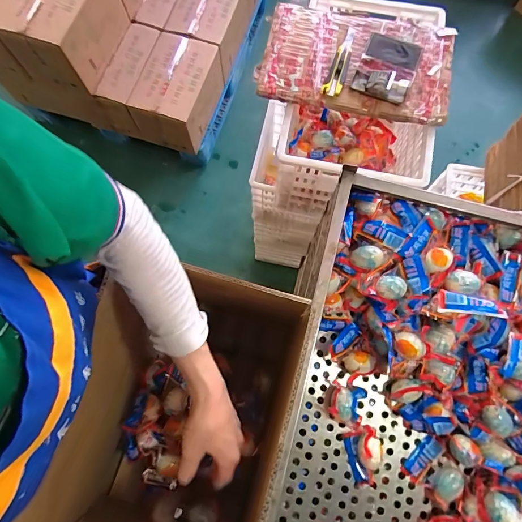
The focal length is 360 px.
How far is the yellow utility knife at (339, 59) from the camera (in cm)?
78.0
